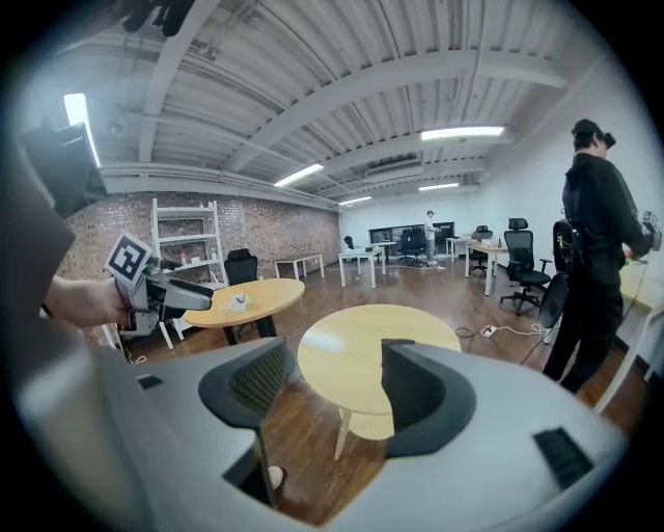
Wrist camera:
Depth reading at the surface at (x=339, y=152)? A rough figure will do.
about 288cm

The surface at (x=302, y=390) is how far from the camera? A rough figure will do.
about 98cm

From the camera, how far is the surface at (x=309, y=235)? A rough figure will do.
about 516cm

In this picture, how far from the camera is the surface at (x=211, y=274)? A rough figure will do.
about 249cm

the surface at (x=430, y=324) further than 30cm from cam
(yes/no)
yes

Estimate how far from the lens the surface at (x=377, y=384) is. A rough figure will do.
about 34cm

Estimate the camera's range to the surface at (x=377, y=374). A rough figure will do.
about 37cm

